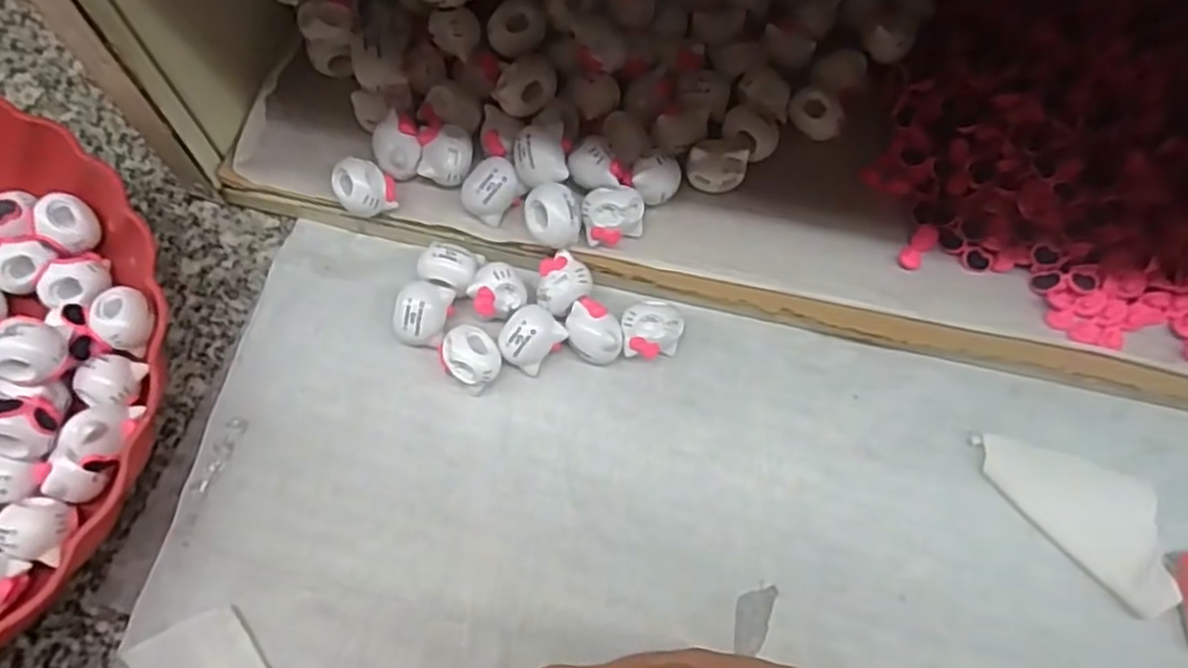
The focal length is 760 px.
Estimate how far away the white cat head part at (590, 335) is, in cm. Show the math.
Endpoints: (572, 303), (620, 354)
Real span ~ 2.8 cm
Apparent span = sqrt((620 - 572)**2 + (354 - 303)**2) = 70 px
Distance = focal length * real span / apparent span = 760 * 2.8 / 70 = 30.4 cm
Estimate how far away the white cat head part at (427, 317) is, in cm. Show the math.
Endpoints: (423, 280), (423, 346)
Real span ~ 2.7 cm
Apparent span = 346 - 280 = 66 px
Distance = focal length * real span / apparent span = 760 * 2.7 / 66 = 31.1 cm
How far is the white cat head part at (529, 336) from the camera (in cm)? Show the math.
Endpoints: (549, 312), (508, 363)
Real span ~ 2.6 cm
Apparent span = sqrt((549 - 508)**2 + (363 - 312)**2) = 65 px
Distance = focal length * real span / apparent span = 760 * 2.6 / 65 = 30.4 cm
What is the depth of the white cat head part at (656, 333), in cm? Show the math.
Endpoints: (620, 324), (685, 324)
Real span ~ 2.6 cm
Apparent span = 685 - 620 = 65 px
Distance = focal length * real span / apparent span = 760 * 2.6 / 65 = 30.4 cm
